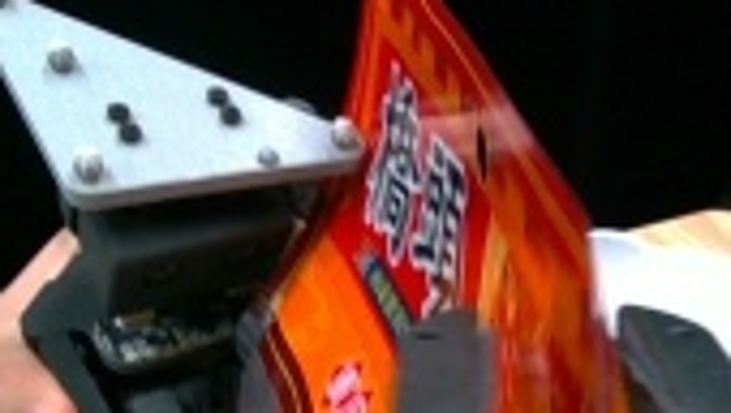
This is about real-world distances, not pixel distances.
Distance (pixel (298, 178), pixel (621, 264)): 20 inches
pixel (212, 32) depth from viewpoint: 45 inches
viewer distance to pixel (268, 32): 46 inches
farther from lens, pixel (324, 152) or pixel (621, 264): pixel (621, 264)
